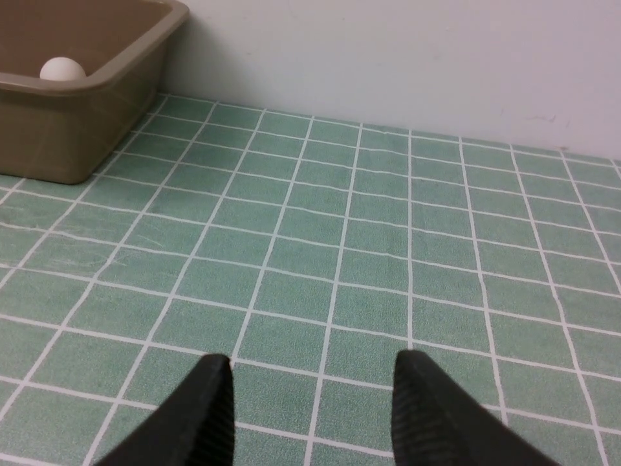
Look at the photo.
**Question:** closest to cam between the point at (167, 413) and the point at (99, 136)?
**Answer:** That would be the point at (167, 413).

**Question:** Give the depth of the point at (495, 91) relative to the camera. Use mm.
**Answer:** Roughly 555 mm from the viewpoint.

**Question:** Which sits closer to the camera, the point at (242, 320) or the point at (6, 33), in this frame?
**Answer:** The point at (242, 320) is the nearer one.

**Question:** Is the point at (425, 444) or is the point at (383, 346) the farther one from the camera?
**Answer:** Probably the point at (383, 346).

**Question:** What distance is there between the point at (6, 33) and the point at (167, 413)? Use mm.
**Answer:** About 571 mm.

